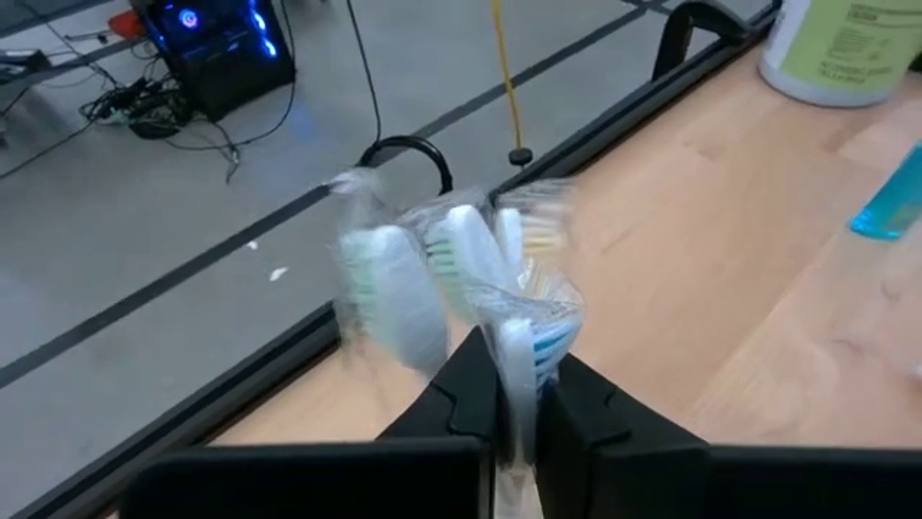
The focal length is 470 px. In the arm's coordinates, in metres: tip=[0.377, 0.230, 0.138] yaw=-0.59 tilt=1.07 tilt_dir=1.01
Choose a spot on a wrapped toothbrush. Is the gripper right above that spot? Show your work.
Wrapped toothbrush: pixel (515, 359)
Spot straight below the gripper: (507, 345)
Gap right in the image ≈ 0.000 m
Gap up in the image ≈ -0.019 m
Image right, in the arm's axes = (cos(yaw), sin(yaw)) = (cos(-0.59), sin(-0.59)) = (0.831, -0.556)
Image up, in the arm's axes = (-sin(yaw), cos(yaw)) = (0.556, 0.831)
Move = gap right · image right + gap up · image up = 0.000 · (0.831, -0.556) + (-0.019) · (0.556, 0.831) = (-0.011, -0.016) m
New position = tip + move = (0.377, 0.230) + (-0.011, -0.016) = (0.366, 0.214) m
Length of the move = √((-0.011)² + (-0.016)²) = 0.019 m
Lined up (within 0.02 m)? 0.019 < 0.02, so yes
